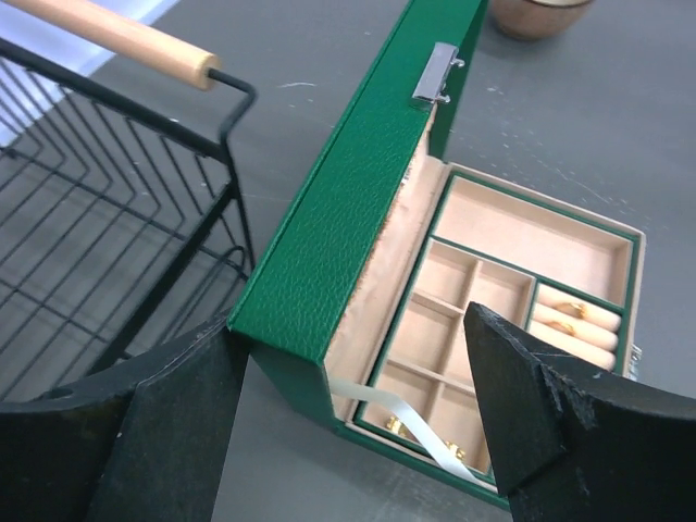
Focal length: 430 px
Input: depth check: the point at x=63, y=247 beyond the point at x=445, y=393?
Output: yes
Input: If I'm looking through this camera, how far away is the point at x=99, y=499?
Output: approximately 68 millimeters
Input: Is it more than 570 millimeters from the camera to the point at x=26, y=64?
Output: no
